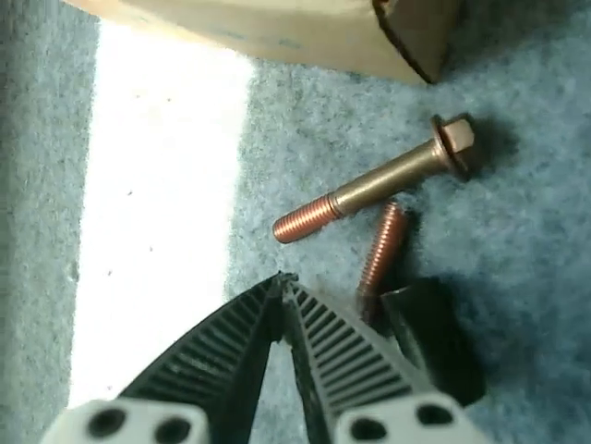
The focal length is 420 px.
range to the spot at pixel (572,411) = 109 millimetres
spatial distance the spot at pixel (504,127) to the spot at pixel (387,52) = 42 millimetres
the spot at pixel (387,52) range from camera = 105 millimetres
